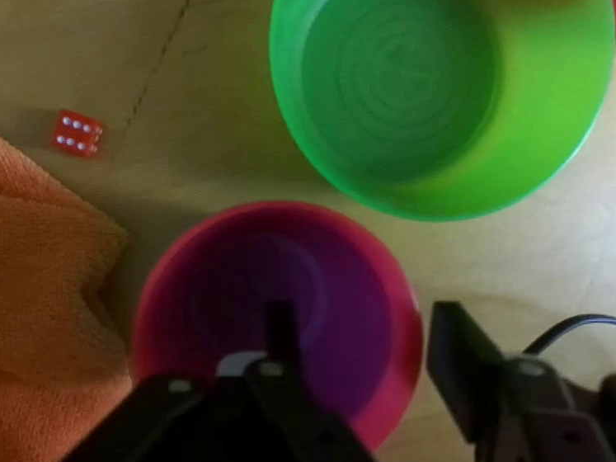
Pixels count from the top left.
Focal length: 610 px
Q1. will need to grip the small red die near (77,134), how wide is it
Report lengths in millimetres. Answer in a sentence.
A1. That'd be about 16 mm.

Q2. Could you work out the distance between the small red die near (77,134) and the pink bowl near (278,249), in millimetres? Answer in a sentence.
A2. I get 98 mm.

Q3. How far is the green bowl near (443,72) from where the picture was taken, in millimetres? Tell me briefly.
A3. Roughly 250 mm.

